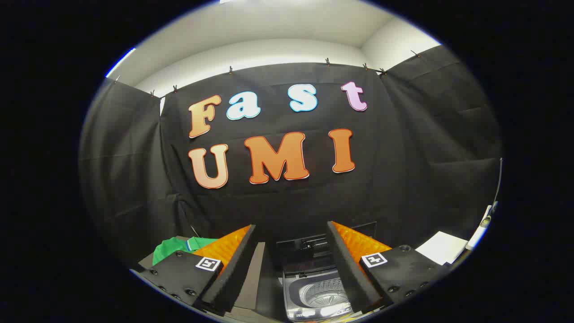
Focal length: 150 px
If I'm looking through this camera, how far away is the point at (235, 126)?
Around 90.7 cm.
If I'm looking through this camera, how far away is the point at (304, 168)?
Around 93.3 cm.
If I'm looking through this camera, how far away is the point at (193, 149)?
Around 91.7 cm.
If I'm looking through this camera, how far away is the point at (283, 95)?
Around 89.4 cm.
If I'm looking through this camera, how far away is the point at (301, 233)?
Around 97.8 cm.
